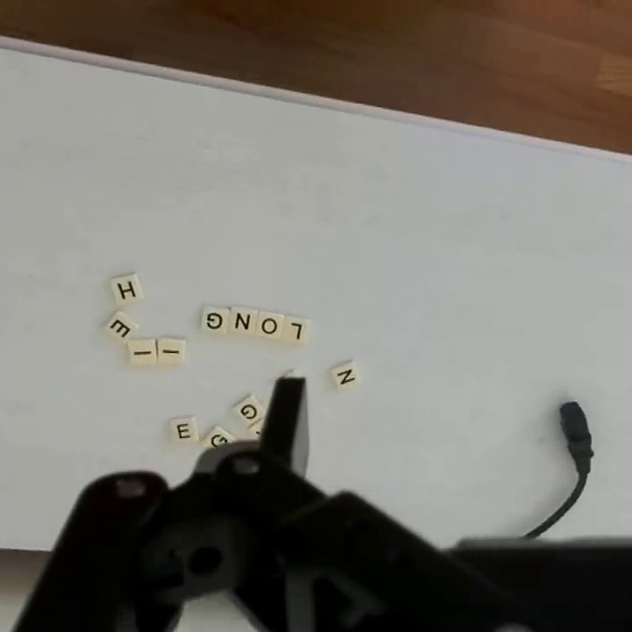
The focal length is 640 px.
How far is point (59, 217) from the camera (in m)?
0.422
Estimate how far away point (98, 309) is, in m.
0.443
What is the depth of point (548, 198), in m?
0.457
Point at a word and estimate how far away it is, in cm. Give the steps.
Pixel: (239, 321)
Opposite edges: (202, 317), (308, 330)
Apparent size = √((308 - 202)² + (330 - 317)²) = 107 px
Physical size ≈ 7.5 cm
Depth = focal length · physical size / apparent size = 640 · 7.5 / 107 = 44.9 cm
